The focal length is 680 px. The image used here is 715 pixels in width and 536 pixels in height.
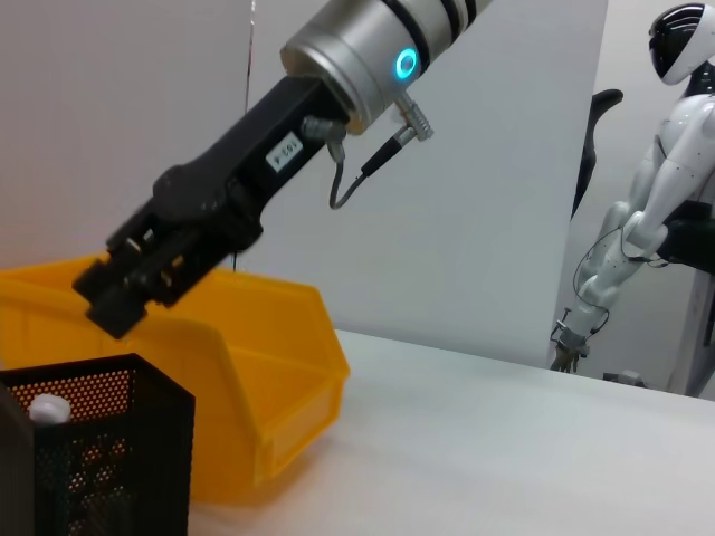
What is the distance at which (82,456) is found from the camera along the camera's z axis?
0.285 metres

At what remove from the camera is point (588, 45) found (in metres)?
0.723

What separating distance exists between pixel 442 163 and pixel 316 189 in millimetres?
154

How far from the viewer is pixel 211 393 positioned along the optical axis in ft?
1.323

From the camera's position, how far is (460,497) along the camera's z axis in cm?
46.9

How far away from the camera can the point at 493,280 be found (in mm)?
789

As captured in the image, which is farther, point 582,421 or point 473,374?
point 473,374

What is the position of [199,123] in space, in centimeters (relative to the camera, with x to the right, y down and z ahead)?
(-16.1, -15.8, 73.2)

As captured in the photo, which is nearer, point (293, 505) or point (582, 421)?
point (293, 505)

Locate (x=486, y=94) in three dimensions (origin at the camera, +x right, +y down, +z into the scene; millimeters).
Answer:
(150, -195, 754)

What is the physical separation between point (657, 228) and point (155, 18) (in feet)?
4.885

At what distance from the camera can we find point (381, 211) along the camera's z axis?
80.6 cm

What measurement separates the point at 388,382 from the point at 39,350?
333 millimetres

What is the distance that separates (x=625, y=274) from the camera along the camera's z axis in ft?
5.849

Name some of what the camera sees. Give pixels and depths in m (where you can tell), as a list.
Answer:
- black mesh pen holder (106, 448)
- yellow trash can (263, 370): 0.525 m

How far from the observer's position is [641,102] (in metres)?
2.217

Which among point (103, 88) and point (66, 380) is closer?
point (66, 380)

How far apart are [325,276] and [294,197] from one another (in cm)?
10.5
